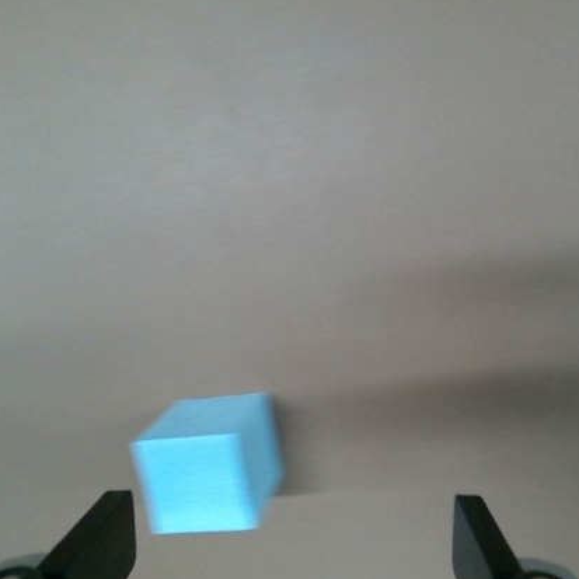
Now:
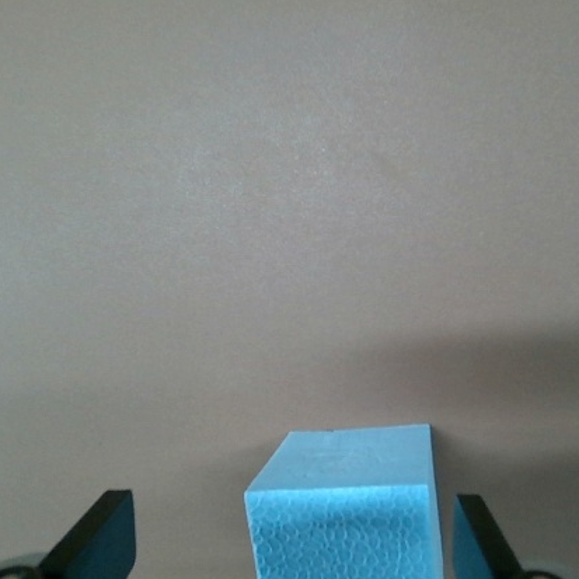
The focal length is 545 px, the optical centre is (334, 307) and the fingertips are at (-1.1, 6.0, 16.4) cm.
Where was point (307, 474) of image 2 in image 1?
[174, 429]
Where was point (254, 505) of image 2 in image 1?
[137, 450]
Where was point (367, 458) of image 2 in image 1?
[214, 417]
